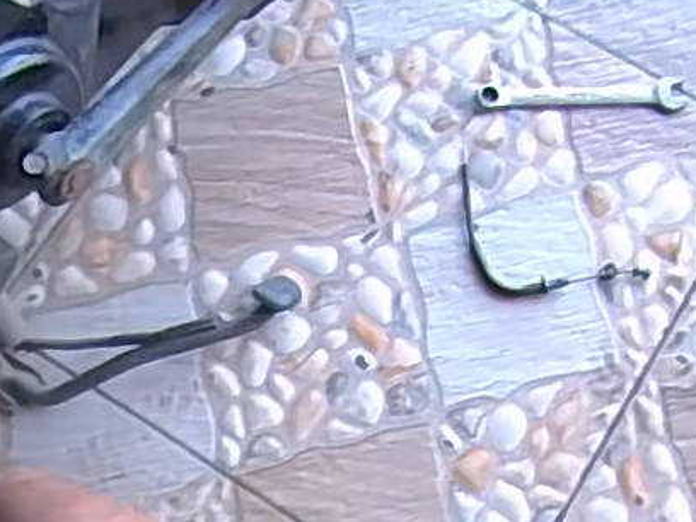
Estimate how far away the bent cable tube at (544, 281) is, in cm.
65.4
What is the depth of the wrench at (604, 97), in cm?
68.6
